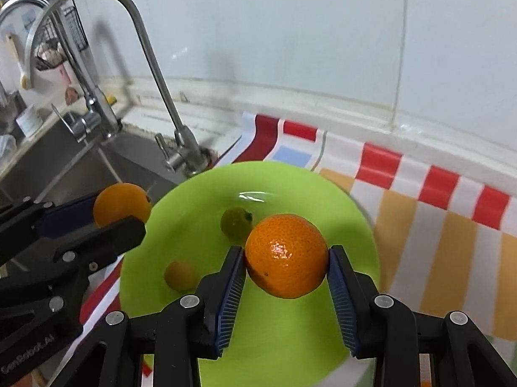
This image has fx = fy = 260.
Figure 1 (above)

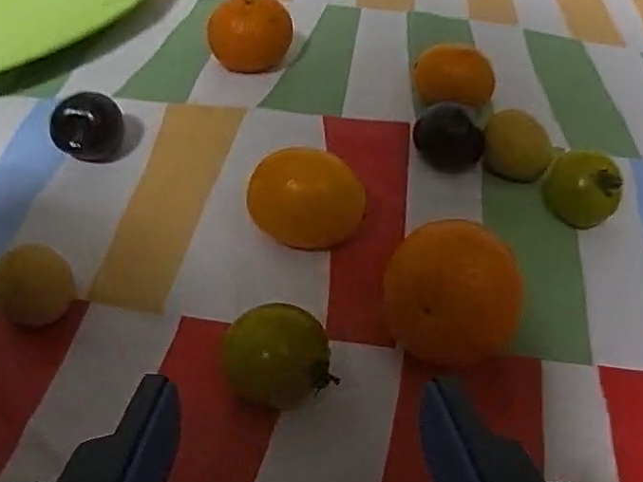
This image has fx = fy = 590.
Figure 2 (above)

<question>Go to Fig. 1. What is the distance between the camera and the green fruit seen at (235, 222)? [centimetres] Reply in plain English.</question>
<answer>The camera's distance to the green fruit seen at (235, 222) comes out to 21.1 centimetres.</answer>
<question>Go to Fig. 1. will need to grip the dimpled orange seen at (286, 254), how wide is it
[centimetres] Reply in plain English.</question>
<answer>The dimpled orange seen at (286, 254) measures 3.5 centimetres across.</answer>
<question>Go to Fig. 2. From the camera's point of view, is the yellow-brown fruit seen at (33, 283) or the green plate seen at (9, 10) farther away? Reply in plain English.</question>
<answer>Between the green plate seen at (9, 10) and the yellow-brown fruit seen at (33, 283), the greater distance from the camera belongs to the green plate.</answer>
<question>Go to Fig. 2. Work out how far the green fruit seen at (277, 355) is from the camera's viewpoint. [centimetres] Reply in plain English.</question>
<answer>Measured from the camera, the green fruit seen at (277, 355) is 14.3 centimetres away.</answer>
